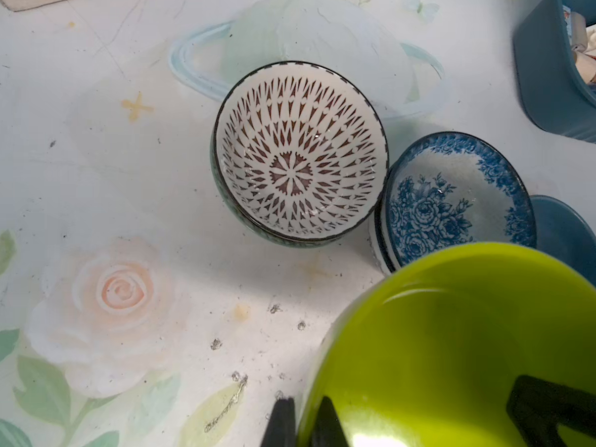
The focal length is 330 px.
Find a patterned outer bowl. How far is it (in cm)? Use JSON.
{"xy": [298, 138], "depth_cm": 25.9}
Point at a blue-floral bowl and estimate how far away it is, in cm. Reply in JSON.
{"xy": [453, 196], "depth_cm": 27.5}
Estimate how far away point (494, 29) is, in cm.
40.7
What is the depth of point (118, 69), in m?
0.265
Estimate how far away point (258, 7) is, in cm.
31.7
